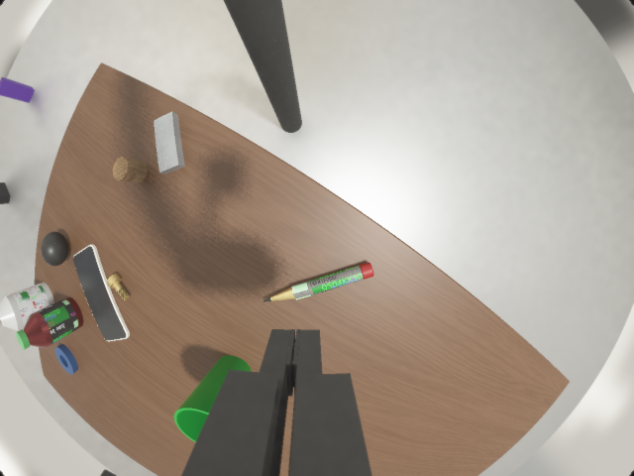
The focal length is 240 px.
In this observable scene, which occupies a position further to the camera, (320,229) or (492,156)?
(492,156)

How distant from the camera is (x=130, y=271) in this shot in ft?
0.876

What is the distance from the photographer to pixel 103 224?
25.8 centimetres

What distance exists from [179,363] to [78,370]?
0.352m

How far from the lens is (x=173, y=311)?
0.274 m

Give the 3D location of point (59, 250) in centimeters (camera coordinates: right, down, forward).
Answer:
(-40.4, 1.9, 23.0)

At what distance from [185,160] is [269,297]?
190 mm

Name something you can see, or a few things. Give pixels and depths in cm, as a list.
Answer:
- cup (205, 397): 18.9 cm
- marker (325, 283): 25.2 cm
- phone (99, 295): 26.4 cm
- bottle (61, 320): 22.7 cm
- bolt (118, 286): 25.5 cm
- cylinder (129, 170): 21.4 cm

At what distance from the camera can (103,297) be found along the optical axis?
0.264 m

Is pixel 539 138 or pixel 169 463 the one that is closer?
pixel 169 463

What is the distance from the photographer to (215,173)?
252 mm

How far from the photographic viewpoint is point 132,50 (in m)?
0.843

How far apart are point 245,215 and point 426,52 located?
4.111ft

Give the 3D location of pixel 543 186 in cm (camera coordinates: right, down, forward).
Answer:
(131.5, -29.6, 96.3)

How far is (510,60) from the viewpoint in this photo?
33.88 inches

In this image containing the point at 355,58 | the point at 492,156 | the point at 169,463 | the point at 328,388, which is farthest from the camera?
the point at 492,156

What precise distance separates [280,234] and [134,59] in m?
1.567

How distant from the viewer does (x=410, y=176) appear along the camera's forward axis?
96.3 cm
